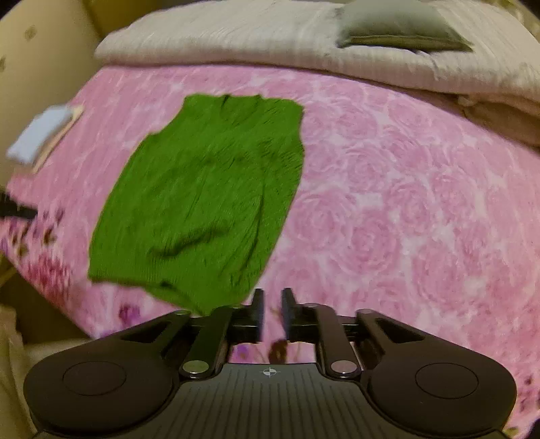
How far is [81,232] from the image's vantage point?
457mm

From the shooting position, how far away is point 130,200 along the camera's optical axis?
459 millimetres

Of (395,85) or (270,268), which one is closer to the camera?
(270,268)

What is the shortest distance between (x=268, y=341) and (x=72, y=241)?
1.581 feet

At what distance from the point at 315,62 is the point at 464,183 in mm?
514

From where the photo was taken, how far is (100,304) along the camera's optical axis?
383mm

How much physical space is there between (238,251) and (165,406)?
35.4cm

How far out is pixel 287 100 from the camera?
1.847ft

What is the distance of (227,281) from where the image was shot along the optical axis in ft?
1.250

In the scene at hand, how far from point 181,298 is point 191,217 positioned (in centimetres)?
13.8

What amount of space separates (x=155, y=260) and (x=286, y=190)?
26.0 cm

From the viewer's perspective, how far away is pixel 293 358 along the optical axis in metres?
0.329

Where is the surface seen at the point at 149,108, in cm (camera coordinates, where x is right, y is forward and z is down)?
(-36.8, 63.6, -38.4)

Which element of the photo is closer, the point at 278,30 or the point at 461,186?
the point at 461,186

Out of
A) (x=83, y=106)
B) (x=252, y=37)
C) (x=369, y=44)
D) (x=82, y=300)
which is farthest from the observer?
(x=83, y=106)

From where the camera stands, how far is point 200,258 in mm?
394

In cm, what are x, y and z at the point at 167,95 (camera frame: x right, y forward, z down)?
(-31.9, 65.2, -43.5)

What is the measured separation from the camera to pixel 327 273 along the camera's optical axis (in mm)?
383

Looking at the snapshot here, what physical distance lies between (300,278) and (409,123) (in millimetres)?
476

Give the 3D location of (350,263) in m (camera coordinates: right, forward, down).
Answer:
(0.129, 0.387, 0.046)

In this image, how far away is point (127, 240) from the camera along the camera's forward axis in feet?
1.381

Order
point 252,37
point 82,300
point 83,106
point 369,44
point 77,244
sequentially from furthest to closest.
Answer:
point 83,106 > point 252,37 > point 369,44 > point 77,244 > point 82,300

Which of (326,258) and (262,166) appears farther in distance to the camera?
(262,166)
